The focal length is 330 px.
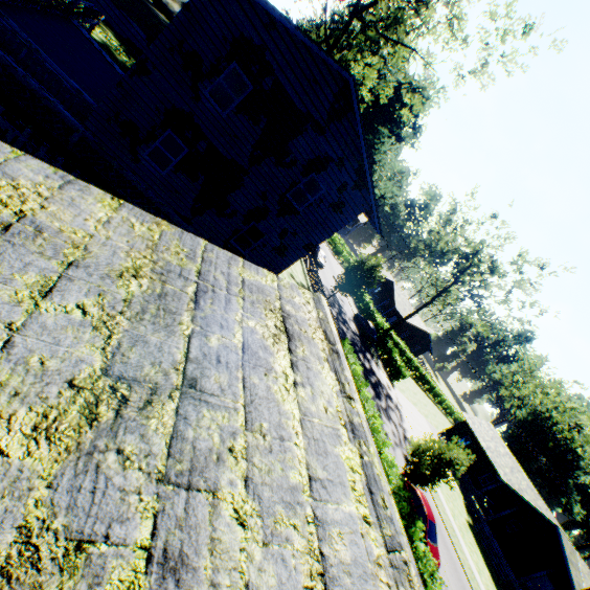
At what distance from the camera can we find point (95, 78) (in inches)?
671

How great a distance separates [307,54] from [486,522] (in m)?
43.7

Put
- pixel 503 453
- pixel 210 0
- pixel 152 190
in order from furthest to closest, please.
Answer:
pixel 503 453 → pixel 152 190 → pixel 210 0

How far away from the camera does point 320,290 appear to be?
108 ft

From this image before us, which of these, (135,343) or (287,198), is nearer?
(135,343)

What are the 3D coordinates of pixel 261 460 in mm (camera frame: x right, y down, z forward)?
(-165, 809, 1601)

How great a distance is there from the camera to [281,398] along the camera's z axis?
2.02m

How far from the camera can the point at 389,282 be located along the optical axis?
64.4 metres

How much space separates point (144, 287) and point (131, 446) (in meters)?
1.04

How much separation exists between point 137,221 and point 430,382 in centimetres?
6621

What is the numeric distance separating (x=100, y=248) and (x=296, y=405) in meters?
1.57

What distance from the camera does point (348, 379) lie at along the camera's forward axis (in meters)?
2.55

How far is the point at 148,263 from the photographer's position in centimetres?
228

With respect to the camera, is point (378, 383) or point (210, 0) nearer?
point (210, 0)

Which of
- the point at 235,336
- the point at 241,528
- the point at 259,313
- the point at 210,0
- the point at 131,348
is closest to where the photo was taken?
the point at 241,528

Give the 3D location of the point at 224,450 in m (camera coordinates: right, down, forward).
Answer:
(-0.33, 0.73, 1.53)

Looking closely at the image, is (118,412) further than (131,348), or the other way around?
(131,348)

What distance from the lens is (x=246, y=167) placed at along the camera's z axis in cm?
1460

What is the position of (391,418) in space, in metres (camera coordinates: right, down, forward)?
(8.94, 11.47, 30.46)

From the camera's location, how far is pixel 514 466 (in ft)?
137

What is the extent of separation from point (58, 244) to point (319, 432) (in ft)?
6.17

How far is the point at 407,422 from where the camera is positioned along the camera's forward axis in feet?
115

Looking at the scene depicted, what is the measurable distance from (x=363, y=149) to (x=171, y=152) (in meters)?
11.8
